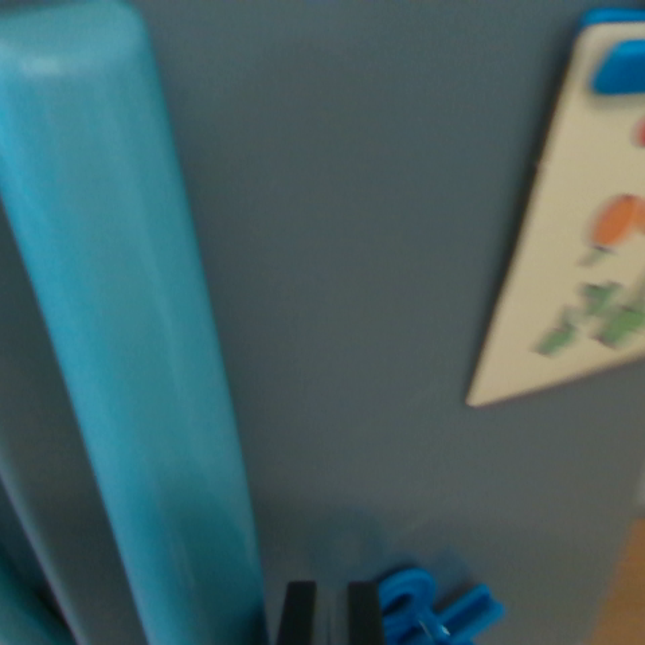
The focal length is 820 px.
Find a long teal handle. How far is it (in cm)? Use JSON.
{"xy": [113, 336], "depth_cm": 9.4}
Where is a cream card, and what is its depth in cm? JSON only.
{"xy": [610, 255], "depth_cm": 15.6}
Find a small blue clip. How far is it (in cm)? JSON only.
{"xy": [436, 612], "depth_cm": 20.4}
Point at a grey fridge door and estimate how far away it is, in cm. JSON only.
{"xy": [382, 309], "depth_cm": 13.5}
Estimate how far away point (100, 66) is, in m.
0.08
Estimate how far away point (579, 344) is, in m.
0.17
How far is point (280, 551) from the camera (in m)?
0.16
